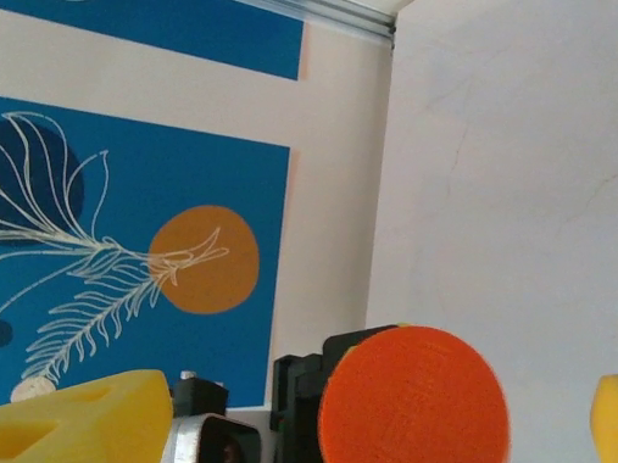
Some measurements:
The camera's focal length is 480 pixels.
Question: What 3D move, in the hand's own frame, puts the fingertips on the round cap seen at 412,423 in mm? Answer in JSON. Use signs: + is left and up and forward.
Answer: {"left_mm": -8, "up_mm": -29, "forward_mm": 18}

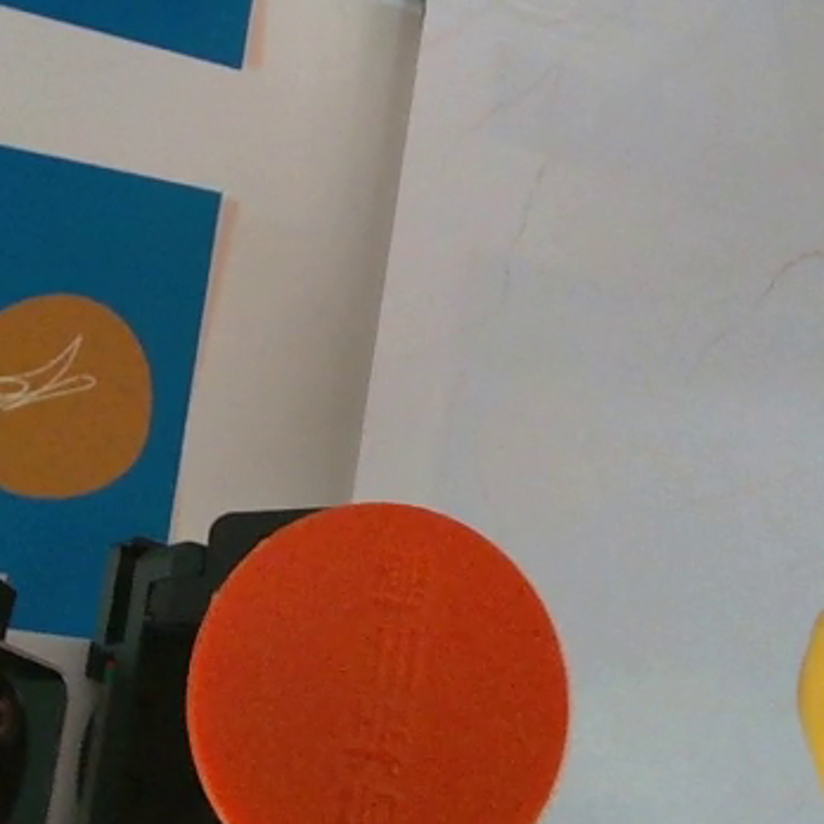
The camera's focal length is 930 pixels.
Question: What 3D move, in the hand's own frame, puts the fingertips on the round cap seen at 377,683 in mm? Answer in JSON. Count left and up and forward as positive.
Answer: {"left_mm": -1, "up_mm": -29, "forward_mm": 22}

